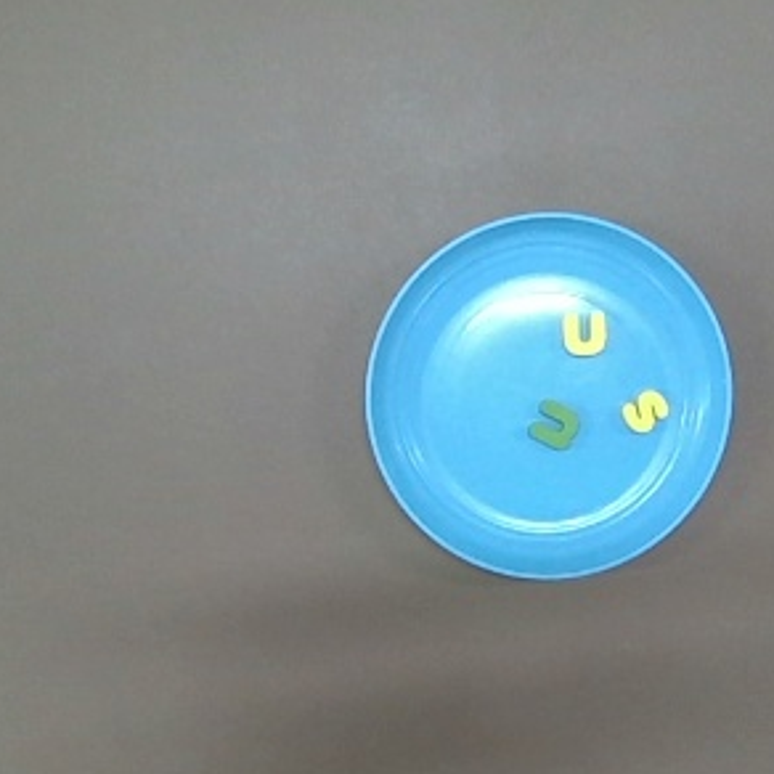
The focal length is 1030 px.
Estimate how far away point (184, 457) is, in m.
0.58
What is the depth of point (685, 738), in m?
0.61
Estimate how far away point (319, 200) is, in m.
0.56
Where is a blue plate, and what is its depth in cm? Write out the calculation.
Location: (481, 489)
Edge pixels: (418, 527), (681, 265)
Size in pixels = √((681 - 418)² + (527 - 265)²) = 371 px
Physical size ≈ 19.9 cm
Distance from the camera = focal length · physical size / size in pixels = 1030 · 19.9 / 371 = 55.2 cm
